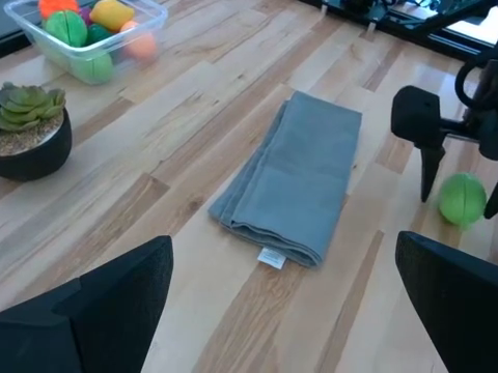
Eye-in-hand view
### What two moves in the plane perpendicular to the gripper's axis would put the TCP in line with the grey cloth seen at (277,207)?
1.6 cm right, 8.4 cm down

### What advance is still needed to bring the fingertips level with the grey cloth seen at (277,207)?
Roughly 23.3 cm

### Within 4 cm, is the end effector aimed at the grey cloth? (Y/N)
N

